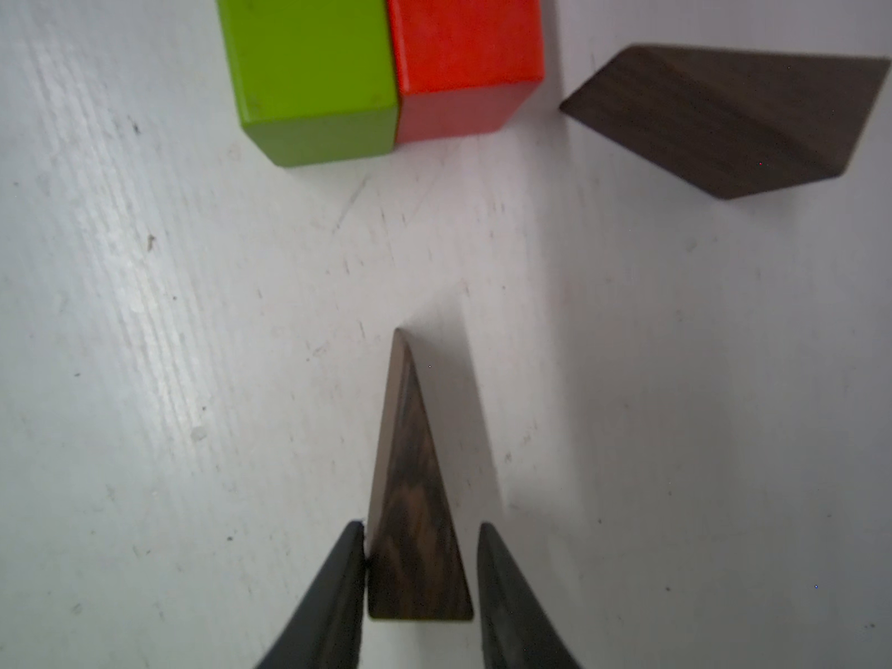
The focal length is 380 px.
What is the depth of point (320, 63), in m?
0.073
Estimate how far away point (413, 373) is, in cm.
9.8
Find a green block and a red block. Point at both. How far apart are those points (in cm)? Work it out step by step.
Green block: at (309, 54), depth ≈ 7.2 cm
Red block: at (465, 45), depth ≈ 7.4 cm
Difference in the image plane ≈ 3.0 cm
Depth difference = 7.4 − 7.2 = 0.2 cm
Distance = √(difference in the image plane² + depth difference²) = √(3.0² + 0.2²) = 3.0 cm
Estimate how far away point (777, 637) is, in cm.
14.5
